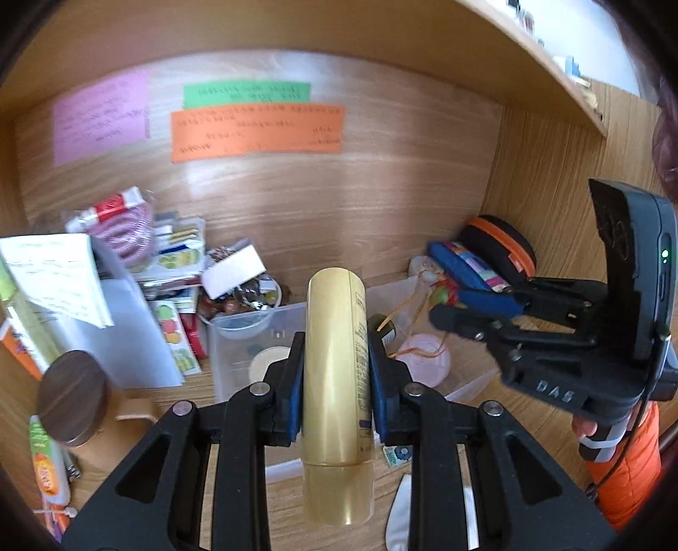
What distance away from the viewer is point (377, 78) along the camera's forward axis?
26.2cm

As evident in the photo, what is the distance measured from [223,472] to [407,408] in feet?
0.190

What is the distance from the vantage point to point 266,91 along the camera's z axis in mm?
230

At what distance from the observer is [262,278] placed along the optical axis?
323mm

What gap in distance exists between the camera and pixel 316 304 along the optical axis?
3.99 inches

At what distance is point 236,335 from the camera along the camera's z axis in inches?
10.51

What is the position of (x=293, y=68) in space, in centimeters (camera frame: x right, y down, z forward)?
(-5.1, -23.2, 22.2)

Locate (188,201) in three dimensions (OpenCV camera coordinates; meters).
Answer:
(-0.181, -0.087, 0.268)

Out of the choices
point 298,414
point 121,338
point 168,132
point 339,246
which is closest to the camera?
point 298,414

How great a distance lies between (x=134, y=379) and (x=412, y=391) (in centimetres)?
31.0

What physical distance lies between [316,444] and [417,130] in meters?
0.389

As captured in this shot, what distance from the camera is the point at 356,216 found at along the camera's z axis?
377 mm

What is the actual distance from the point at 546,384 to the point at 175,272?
271 millimetres

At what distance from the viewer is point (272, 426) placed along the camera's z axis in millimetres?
66

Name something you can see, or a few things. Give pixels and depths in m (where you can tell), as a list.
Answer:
- clear plastic bin (237, 339)
- brown lidded mug (76, 394)
- pink round lid (424, 360)
- gold tube bottle (337, 382): 0.081 m

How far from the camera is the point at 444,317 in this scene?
0.150 meters

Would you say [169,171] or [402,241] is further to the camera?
[402,241]

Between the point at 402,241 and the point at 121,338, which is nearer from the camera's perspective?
the point at 121,338
